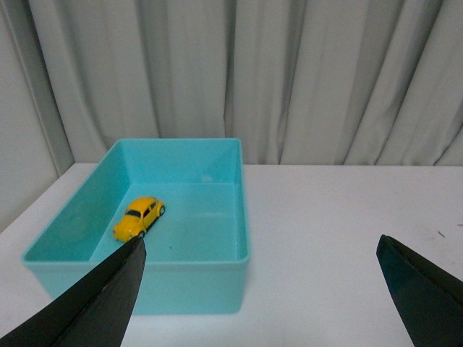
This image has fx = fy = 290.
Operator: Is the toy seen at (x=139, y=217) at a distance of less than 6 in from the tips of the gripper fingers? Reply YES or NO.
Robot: NO.
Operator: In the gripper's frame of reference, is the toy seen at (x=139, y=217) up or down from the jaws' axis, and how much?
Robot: 8.1 in down.
